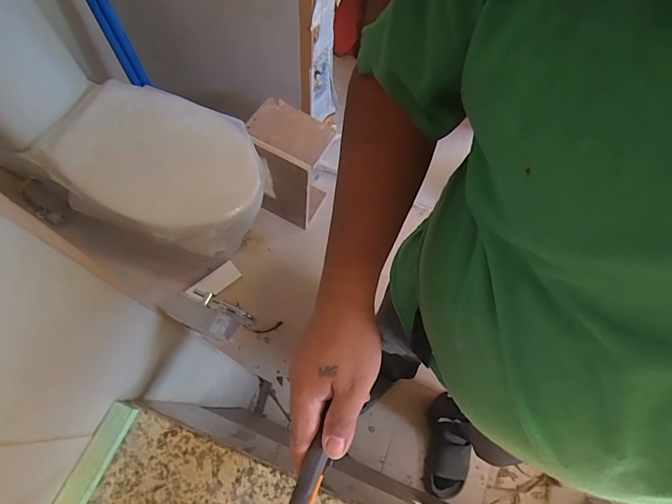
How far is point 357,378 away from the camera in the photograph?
302mm

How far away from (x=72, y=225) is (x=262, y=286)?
0.694 metres

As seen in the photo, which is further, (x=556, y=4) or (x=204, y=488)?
(x=204, y=488)

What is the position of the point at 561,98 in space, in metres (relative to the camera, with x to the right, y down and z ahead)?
(0.099, -0.067, 0.174)

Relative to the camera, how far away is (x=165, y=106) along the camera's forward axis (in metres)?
1.063

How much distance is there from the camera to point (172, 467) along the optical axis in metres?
0.370

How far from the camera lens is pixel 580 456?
25.4 cm

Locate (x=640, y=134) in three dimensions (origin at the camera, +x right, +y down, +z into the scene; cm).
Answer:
(11.9, -4.6, 15.4)

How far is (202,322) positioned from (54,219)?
108.9 cm

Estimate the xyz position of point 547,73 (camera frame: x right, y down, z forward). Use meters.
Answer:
(0.095, -0.080, 0.177)

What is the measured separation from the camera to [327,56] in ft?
3.771

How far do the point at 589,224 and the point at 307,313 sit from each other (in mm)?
1197

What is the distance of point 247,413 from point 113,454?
2.499ft

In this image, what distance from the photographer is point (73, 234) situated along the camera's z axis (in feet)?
4.549

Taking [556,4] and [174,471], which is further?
[174,471]

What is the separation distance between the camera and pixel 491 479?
1.177 metres

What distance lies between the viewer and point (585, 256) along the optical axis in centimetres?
19.0

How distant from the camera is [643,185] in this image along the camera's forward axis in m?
0.160

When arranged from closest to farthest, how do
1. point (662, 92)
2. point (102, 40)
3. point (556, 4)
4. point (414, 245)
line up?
point (662, 92) < point (556, 4) < point (414, 245) < point (102, 40)

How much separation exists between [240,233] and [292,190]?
22.3cm

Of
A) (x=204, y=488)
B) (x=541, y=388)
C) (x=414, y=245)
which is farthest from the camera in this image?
(x=414, y=245)

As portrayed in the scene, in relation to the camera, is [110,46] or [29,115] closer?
[110,46]

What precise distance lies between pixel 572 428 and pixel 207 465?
1.018 feet
